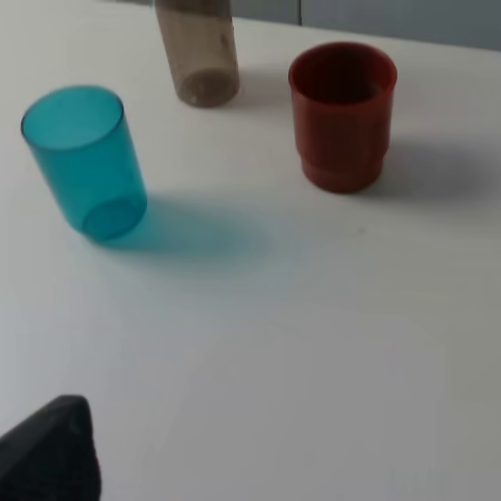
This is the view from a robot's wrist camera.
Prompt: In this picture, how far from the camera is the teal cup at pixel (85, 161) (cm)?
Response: 43.0 centimeters.

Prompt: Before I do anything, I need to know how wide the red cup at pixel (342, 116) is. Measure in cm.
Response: 7.7 centimeters.

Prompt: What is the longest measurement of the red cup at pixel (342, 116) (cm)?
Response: 11.7 centimeters.

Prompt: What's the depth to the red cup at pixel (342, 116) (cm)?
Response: 45.3 centimeters.

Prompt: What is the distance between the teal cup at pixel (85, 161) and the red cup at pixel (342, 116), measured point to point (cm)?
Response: 18.1 centimeters.

